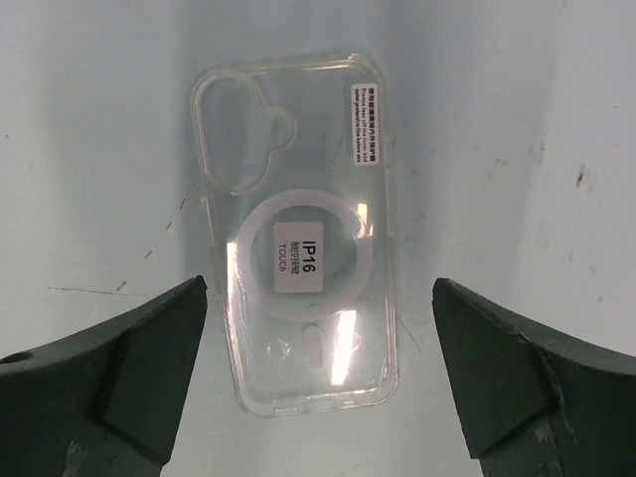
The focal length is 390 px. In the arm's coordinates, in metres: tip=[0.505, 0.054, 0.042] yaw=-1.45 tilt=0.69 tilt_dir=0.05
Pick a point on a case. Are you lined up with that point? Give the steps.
Case: at (294, 143)
Spot straight below the gripper: (317, 269)
Error right in the image ≈ -0.009 m
Error up in the image ≈ 0.053 m
Image right, in the arm's axes = (cos(yaw), sin(yaw)) = (cos(-1.45), sin(-1.45)) = (0.121, -0.993)
Image up, in the arm's axes = (-sin(yaw), cos(yaw)) = (0.993, 0.121)
Move = error right × image right + error up × image up = -0.009 × (0.121, -0.993) + 0.053 × (0.993, 0.121) = (0.052, 0.015) m
Target = tip + move = (0.505, 0.054) + (0.052, 0.015) = (0.557, 0.069) m
Length of the move = √(0.052² + 0.015²) = 0.054 m
Lined up (within 0.02 m)? 0.054 ≥ 0.02, so no
